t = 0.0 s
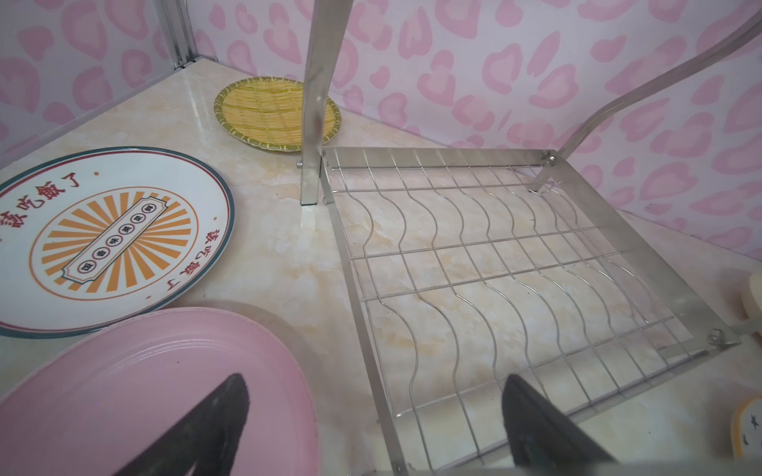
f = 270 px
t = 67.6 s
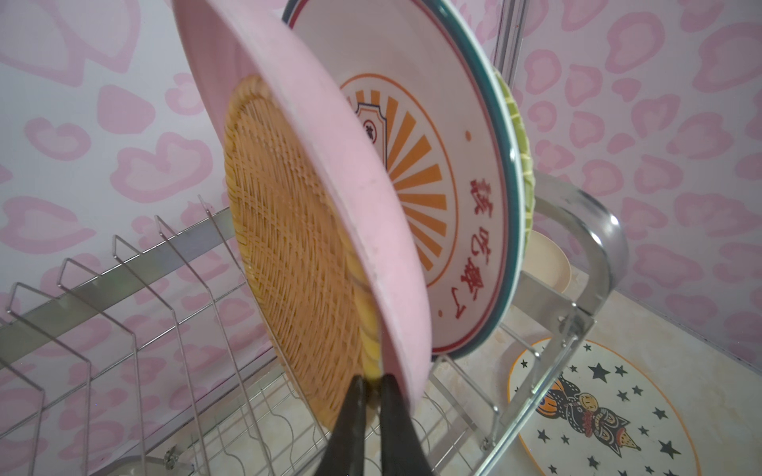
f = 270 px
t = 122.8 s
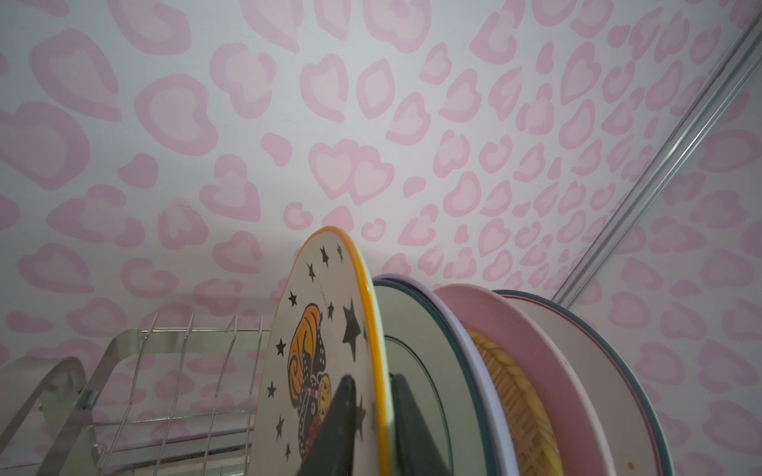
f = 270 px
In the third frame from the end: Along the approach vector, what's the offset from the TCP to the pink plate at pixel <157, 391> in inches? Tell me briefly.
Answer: The axial distance from the jaws to the pink plate at pixel <157, 391> is 2.7 inches.
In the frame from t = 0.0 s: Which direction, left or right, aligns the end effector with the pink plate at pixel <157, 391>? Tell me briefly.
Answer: Measured against the claw, the pink plate at pixel <157, 391> lies left.
